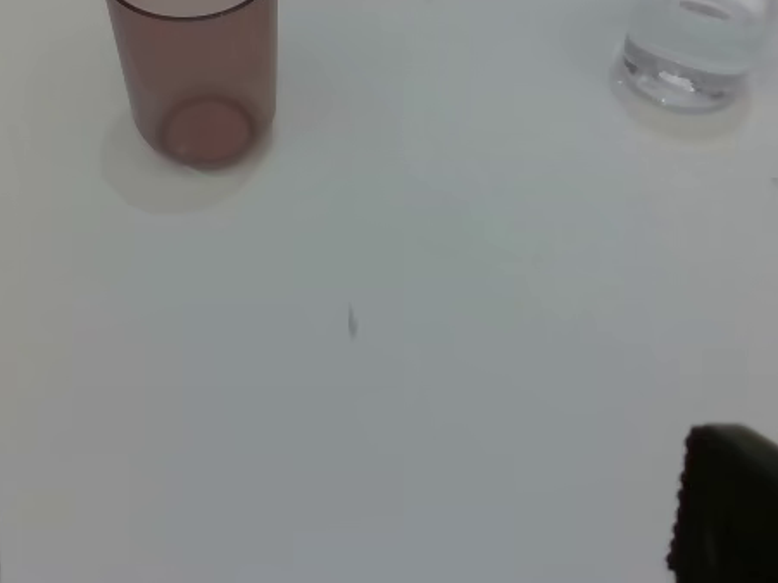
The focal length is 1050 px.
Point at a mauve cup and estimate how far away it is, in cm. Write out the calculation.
Pixel: (192, 33)
Opposite edges: (114, 36), (276, 36)
Size in the image = 276 - 114 = 162 px
Actual size: about 6.1 cm
Distance = focal length * actual size / size in the image = 1050 * 6.1 / 162 = 39.5 cm
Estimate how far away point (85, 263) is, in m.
0.410
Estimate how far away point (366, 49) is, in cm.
48.8
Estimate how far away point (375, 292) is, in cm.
40.0
